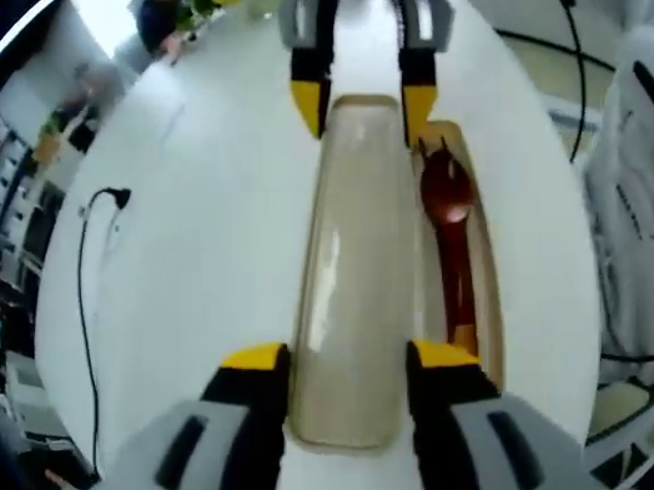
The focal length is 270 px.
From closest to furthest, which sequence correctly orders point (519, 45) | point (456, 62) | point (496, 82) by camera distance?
point (496, 82), point (456, 62), point (519, 45)

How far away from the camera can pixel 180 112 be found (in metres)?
0.384

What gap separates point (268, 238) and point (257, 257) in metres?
0.019

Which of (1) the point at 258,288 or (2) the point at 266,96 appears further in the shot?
(2) the point at 266,96

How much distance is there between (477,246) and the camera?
0.560 ft

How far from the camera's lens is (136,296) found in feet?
0.825

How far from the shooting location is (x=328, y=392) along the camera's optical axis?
0.114 meters

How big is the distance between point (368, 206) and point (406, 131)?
0.060 metres

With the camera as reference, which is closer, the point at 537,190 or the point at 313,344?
the point at 313,344

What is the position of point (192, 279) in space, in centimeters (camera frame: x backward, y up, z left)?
(-23.3, -3.6, 13.3)

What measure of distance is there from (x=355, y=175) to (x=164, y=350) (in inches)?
9.77

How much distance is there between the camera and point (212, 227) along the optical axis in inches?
9.81

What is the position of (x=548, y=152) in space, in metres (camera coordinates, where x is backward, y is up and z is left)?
(-0.177, 0.089, -0.218)

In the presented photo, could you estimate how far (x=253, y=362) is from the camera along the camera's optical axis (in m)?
0.092

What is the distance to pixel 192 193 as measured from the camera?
27.9cm

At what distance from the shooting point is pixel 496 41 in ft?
0.838

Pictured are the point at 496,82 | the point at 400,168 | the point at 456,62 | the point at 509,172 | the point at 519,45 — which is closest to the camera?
the point at 400,168

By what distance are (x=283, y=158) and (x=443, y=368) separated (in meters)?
0.236

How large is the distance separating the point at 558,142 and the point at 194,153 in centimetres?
44.6

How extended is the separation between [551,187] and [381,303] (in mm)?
194

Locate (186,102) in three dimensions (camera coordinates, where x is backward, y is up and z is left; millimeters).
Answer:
(-394, 264, 277)

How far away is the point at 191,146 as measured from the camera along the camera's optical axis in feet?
1.048
